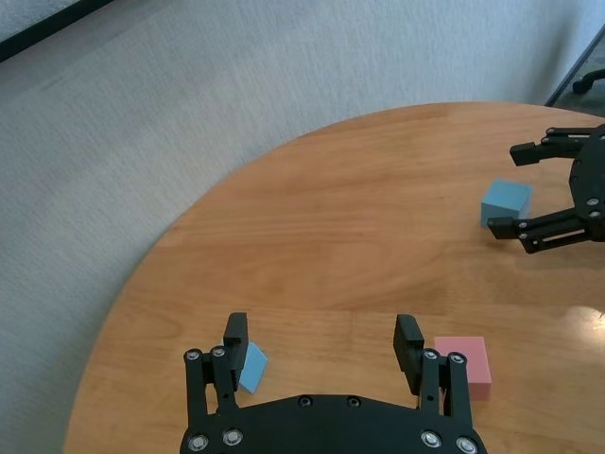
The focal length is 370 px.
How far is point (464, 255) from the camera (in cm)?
31.5
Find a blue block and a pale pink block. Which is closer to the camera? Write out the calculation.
Blue block: at (255, 364), depth ≈ 29.4 cm
Pale pink block: at (471, 347), depth ≈ 23.5 cm
Compare the depths: 23.5 < 29.4
Answer: pale pink block
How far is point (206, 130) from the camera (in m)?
0.483
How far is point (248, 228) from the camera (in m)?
0.434
